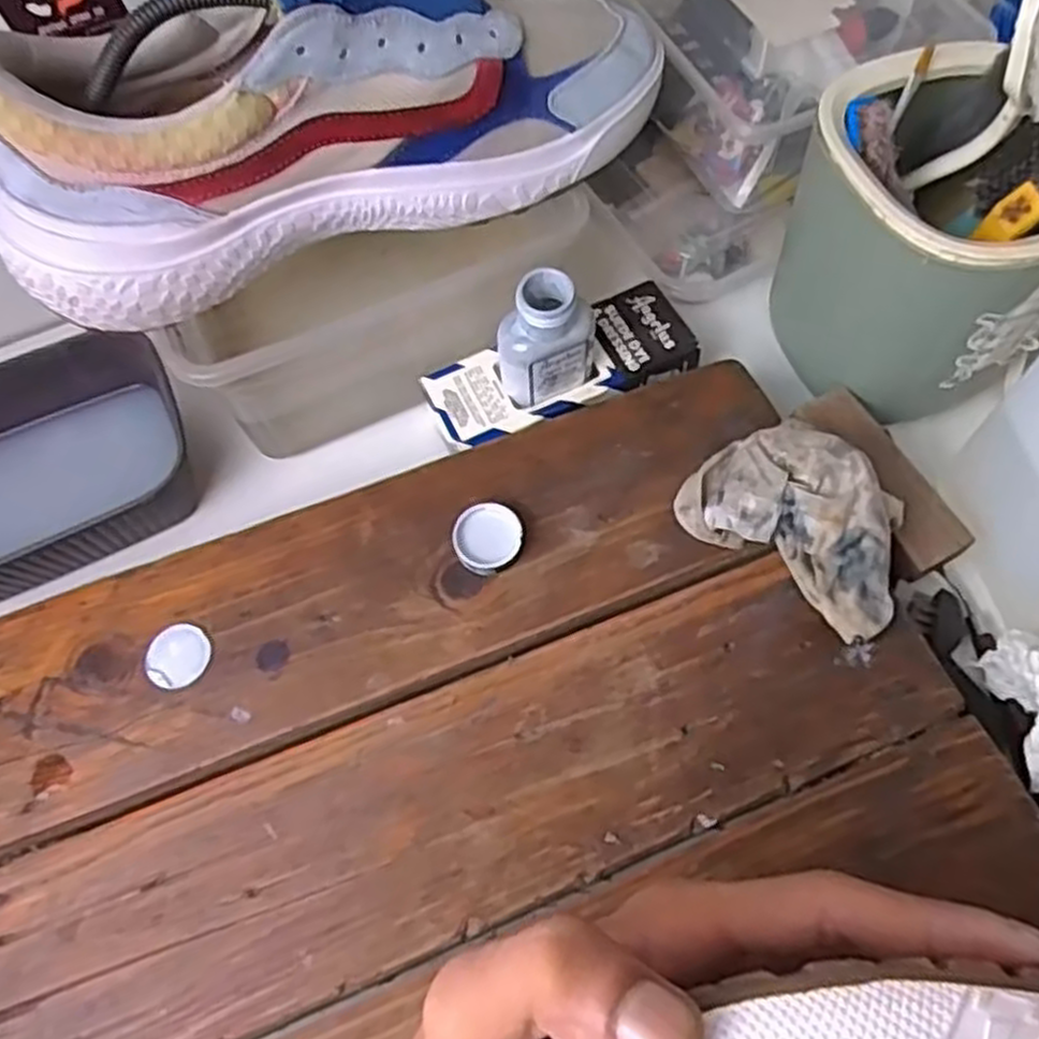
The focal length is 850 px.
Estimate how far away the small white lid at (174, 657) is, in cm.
36.1
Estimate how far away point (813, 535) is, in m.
0.348
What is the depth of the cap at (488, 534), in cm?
38.1
